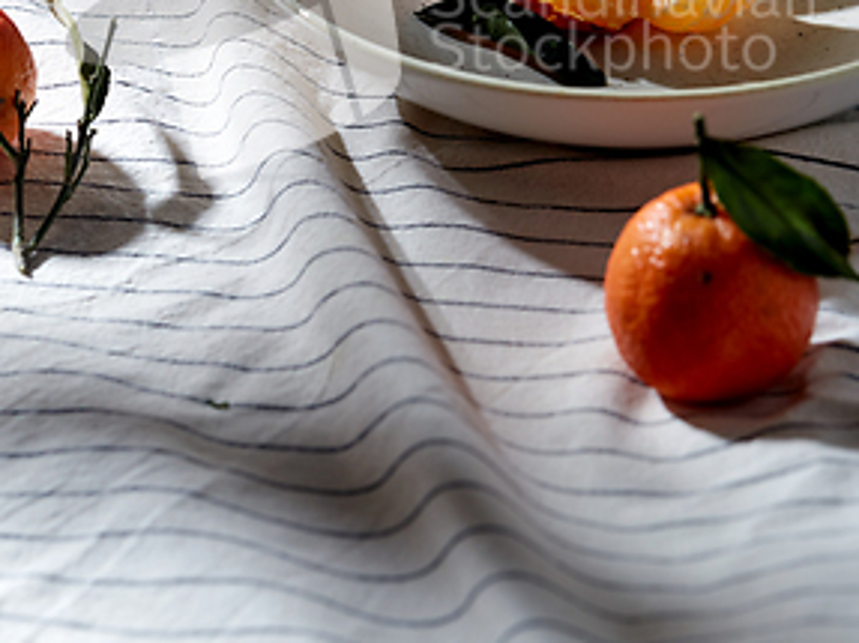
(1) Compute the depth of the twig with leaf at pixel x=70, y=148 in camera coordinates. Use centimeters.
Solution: Approx. 60cm
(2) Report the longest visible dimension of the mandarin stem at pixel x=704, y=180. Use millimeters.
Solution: Approx. 23mm
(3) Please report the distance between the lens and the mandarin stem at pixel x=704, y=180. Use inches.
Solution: Approx. 20in
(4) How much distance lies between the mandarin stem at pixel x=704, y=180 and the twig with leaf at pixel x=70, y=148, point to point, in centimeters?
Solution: Approx. 18cm
